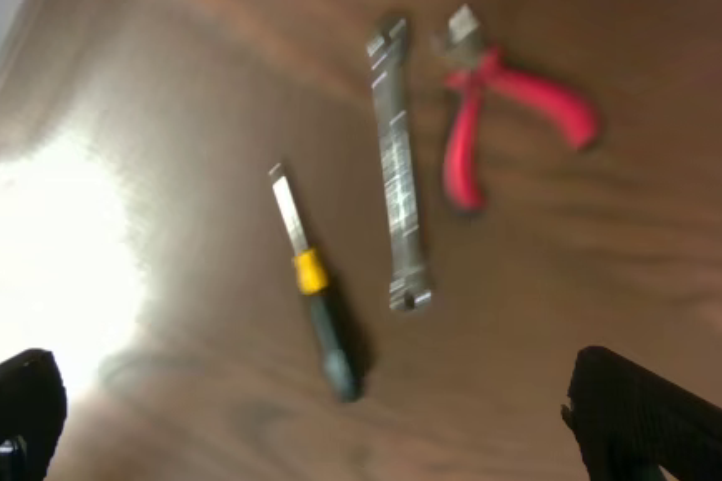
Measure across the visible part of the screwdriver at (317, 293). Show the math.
Actual span ≈ 14.8 cm
Endpoints: (279, 164), (349, 400)
Span in the image = √((349 - 279)² + (400 - 164)²) = 246 px
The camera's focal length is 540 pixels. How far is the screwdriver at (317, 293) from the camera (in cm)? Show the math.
Depth = focal length · actual span / span in the image = 540 · 14.8 / 246 = 32.5 cm
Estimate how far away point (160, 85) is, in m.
0.285
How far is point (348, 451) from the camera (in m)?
0.357
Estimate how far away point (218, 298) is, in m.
0.322
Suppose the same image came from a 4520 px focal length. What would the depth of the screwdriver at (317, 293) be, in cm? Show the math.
Depth = focal length · actual span / span in the image = 4520 · 14.8 / 246 = 271.9 cm
